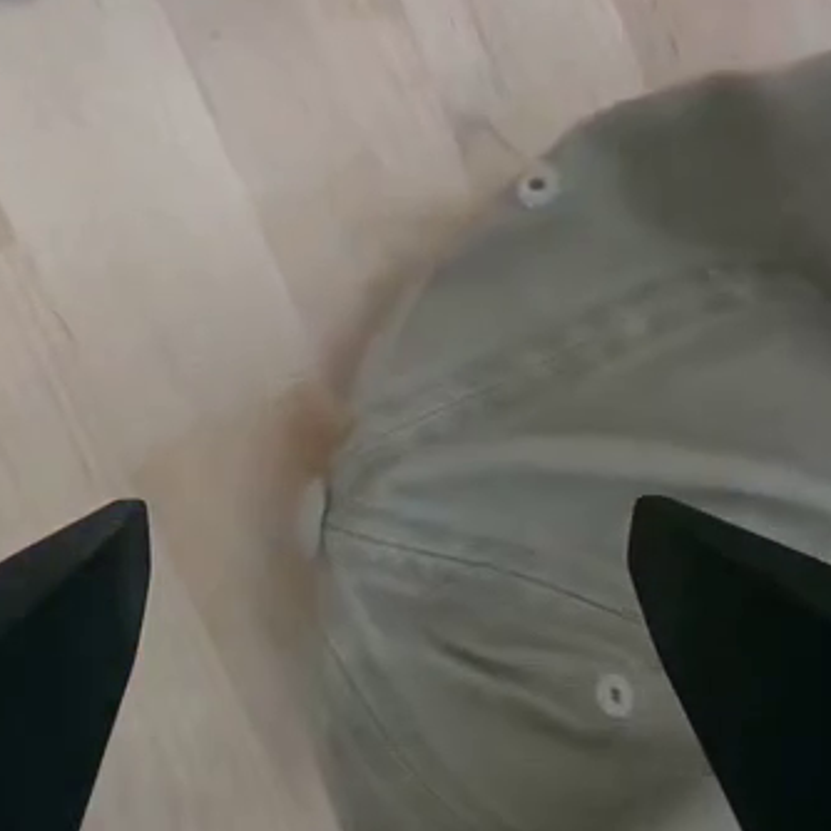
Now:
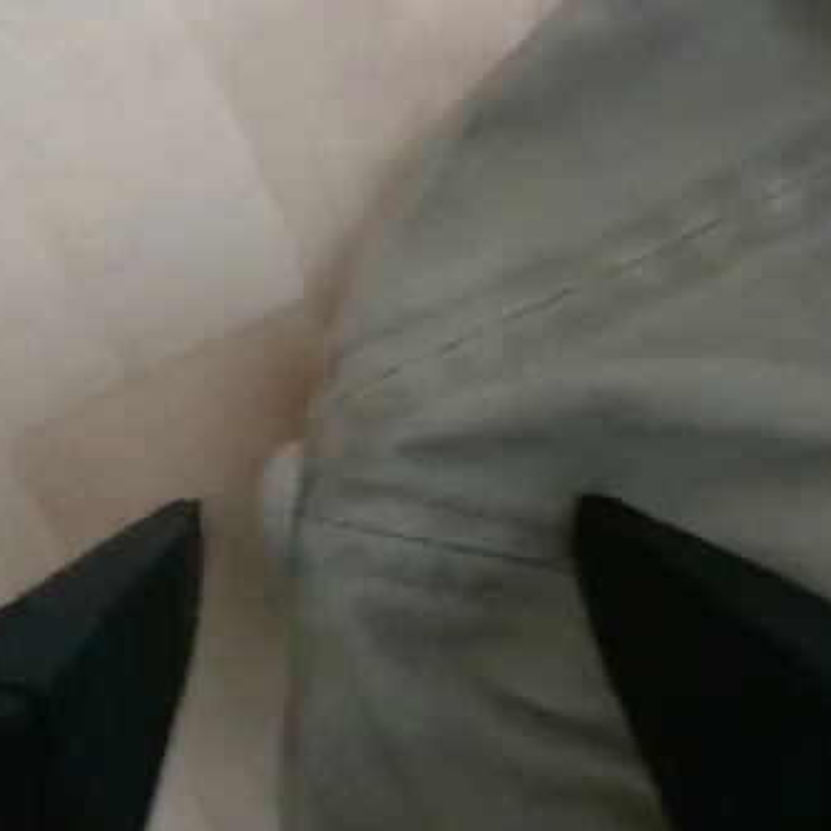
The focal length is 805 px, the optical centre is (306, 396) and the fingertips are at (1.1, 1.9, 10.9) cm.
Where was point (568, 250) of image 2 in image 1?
[496, 355]
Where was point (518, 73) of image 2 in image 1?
[464, 246]
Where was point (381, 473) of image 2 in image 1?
[376, 501]
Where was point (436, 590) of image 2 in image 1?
[409, 580]
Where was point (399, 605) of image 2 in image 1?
[385, 588]
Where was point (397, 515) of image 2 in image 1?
[385, 529]
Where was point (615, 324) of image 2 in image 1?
[526, 405]
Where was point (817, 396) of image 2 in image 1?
[646, 457]
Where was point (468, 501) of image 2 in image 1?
[431, 521]
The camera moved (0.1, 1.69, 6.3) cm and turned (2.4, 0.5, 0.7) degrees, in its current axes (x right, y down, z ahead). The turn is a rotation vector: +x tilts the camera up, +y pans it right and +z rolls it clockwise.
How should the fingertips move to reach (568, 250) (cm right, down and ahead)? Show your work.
Same point in image 1: (496, 355)
Lens distortion: small
Without the rotation = (496, 355) rotated by (-2.4, -0.5, -0.7) degrees = (488, 387)
Parallax in y = 387 − 250 = 137 px
Pixels from centre = 387 − 396 = -9 px
Depth = (focal length × move down − pixels from centre × move ahead) ÷ parallax = (805 × 1.69 − (-9) × 6.3) ÷ 137 = (1360.45 − (-56.7)) ÷ 137 = 1417.15 ÷ 137 = 10.3 cm
Right of the camera = (x − centre x) × depth ÷ focal length = (568 − 306) × 10.3 ÷ 805 = 3.4 cm
Down from the camera = (y − centre y) × depth ÷ focal length = (250 − 396) × 10.3 ÷ 805 = -1.9 cm
From the fingertips = (right, down, depth) − fingertips = (3.4, -1.9, 10.3) − (1.1, 1.9, 10.9) = (2.3, -3.8, -0.6) cm
Between the fingers? no
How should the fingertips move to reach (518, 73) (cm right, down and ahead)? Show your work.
Same point in image 1: (464, 246)
Lens distortion: small
Without the rotation = (464, 246) rotated by (-2.4, -0.5, -0.7) degrees = (454, 279)
Parallax in y = 279 − 73 = 206 px
Pixels from centre = 279 − 396 = -117 px
Depth = (focal length × move down − pixels from centre × move ahead) ÷ parallax = (805 × 1.69 − (-117) × 6.3) ÷ 206 = (1360.45 − (-737.1)) ÷ 206 = 2097.55 ÷ 206 = 10.2 cm
Right of the camera = (x − centre x) × depth ÷ focal length = (518 − 306) × 10.2 ÷ 805 = 2.7 cm
Down from the camera = (y − centre y) × depth ÷ focal length = (73 − 396) × 10.2 ÷ 805 = -4.1 cm
From the fingertips = (right, down, depth) − fingertips = (2.7, -4.1, 10.2) − (1.1, 1.9, 10.9) = (1.6, -6.0, -0.7) cm
Between the fingers? no
